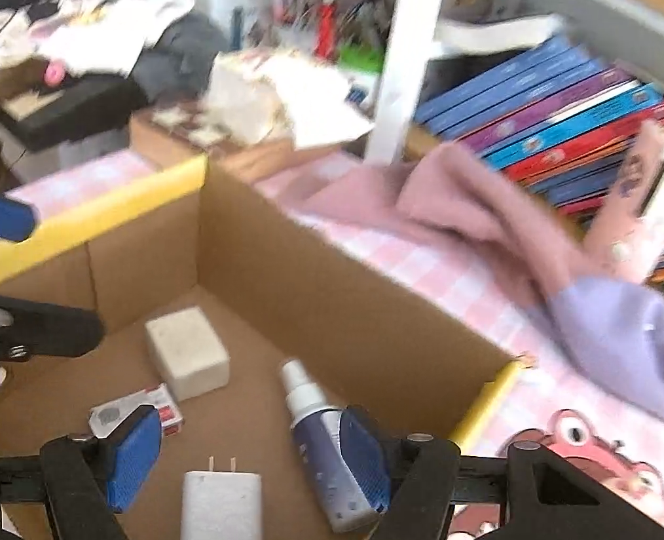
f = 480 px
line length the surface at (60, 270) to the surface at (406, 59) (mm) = 425
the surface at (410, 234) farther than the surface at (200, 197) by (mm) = 159
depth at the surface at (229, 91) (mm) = 458
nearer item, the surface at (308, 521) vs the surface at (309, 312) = surface at (308, 521)
